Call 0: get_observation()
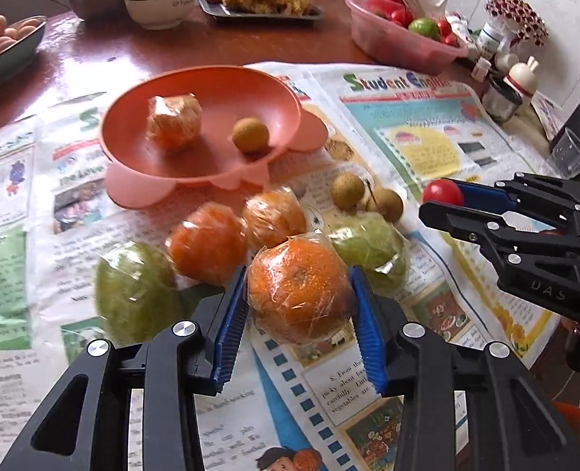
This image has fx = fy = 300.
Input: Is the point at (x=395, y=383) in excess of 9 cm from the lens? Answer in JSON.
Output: {"result": false}
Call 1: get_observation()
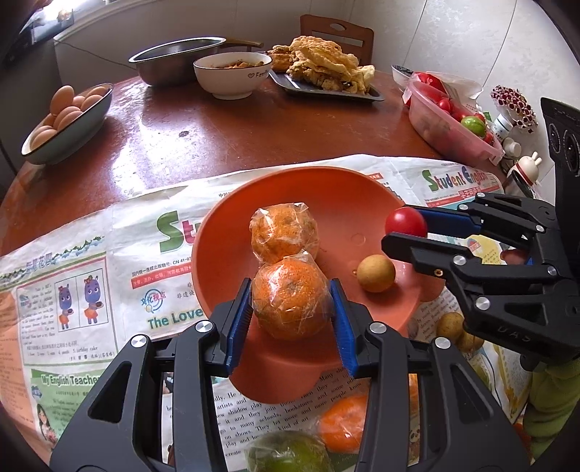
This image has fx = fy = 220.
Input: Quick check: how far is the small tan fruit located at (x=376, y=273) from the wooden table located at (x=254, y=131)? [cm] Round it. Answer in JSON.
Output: {"result_cm": 20}
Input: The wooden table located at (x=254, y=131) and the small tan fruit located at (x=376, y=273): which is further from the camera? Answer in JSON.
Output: {"result": "wooden table"}
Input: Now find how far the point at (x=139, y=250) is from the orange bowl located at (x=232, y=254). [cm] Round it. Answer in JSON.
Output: {"result_cm": 7}
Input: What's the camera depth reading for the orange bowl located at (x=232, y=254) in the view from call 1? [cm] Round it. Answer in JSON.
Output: {"result_cm": 14}
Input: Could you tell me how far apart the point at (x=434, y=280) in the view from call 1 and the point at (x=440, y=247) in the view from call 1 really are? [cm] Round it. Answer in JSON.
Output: {"result_cm": 4}
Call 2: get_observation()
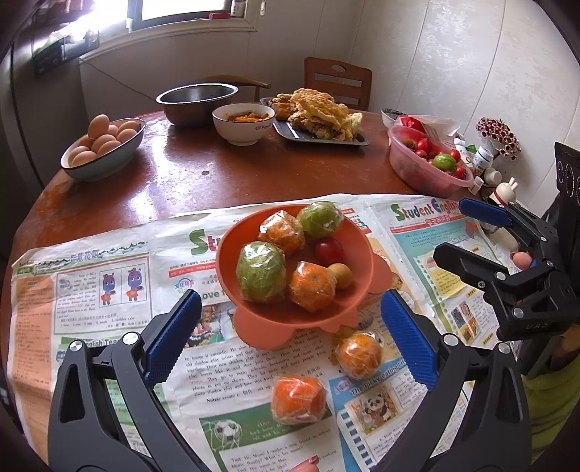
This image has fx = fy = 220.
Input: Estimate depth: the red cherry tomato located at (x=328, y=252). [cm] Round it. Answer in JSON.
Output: {"result_cm": 22}
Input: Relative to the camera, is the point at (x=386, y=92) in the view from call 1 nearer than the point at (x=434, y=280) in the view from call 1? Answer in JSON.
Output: {"result": false}
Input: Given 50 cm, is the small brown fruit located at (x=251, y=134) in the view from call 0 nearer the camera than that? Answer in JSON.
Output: {"result": true}
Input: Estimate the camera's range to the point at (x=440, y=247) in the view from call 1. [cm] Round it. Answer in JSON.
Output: {"result_cm": 10}
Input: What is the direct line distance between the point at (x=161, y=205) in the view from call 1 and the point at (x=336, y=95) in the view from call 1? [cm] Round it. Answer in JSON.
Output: {"result_cm": 31}
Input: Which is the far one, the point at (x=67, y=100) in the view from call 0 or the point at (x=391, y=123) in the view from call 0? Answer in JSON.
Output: {"result": "point at (x=391, y=123) in the view from call 0"}
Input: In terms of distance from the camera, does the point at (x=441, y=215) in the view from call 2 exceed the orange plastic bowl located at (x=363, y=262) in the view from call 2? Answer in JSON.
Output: {"result": true}
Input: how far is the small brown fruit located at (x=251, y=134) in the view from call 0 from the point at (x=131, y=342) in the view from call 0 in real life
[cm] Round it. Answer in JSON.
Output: {"result_cm": 15}
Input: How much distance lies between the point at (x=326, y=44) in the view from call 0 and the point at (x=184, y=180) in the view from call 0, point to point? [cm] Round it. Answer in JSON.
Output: {"result_cm": 34}
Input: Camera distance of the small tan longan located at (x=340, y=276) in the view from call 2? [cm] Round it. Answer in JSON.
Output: {"result_cm": 20}
